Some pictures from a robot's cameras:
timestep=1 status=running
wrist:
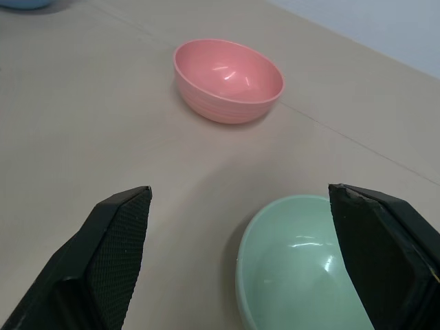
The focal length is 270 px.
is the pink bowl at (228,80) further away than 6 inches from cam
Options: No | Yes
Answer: Yes
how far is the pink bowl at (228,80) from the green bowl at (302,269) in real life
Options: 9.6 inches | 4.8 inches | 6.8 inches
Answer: 9.6 inches
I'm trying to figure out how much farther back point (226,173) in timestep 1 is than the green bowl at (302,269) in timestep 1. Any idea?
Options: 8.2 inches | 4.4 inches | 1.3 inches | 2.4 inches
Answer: 2.4 inches
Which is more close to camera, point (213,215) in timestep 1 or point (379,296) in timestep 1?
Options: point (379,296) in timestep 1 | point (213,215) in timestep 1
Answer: point (379,296) in timestep 1
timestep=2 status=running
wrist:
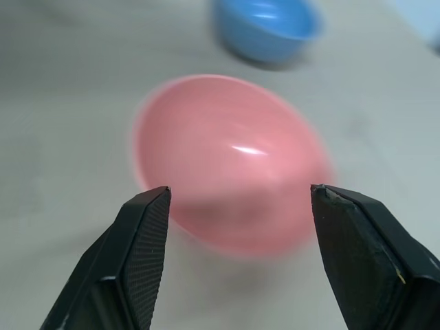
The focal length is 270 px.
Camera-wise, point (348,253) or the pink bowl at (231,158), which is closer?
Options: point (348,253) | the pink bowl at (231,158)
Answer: point (348,253)
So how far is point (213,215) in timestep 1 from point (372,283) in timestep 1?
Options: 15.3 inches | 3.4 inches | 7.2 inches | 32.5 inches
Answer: 7.2 inches
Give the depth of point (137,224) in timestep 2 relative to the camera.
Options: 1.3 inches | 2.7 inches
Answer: 2.7 inches
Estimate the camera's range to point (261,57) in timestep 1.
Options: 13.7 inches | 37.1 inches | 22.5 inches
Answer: 13.7 inches
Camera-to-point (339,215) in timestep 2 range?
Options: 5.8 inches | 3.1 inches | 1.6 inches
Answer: 3.1 inches
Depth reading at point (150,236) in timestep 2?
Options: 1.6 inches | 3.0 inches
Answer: 3.0 inches
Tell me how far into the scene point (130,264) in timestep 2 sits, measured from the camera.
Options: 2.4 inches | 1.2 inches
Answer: 2.4 inches
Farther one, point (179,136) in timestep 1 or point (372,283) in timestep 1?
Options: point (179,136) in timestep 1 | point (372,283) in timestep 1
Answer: point (179,136) in timestep 1
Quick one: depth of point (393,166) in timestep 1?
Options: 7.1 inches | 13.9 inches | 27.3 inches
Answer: 13.9 inches
